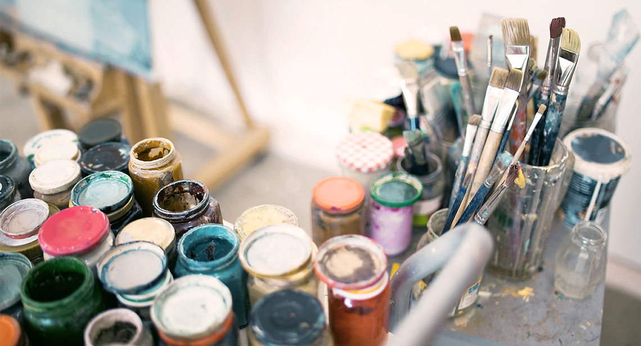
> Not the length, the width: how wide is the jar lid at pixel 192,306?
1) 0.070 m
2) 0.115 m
1
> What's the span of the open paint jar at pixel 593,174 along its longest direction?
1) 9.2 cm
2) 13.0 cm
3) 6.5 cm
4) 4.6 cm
2
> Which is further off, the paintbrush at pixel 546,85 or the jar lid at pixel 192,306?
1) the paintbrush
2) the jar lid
1
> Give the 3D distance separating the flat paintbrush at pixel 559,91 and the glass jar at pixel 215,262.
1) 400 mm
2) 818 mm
1
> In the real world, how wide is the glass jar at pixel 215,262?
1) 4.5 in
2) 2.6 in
2
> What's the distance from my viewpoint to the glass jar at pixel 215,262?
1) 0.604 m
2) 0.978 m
1
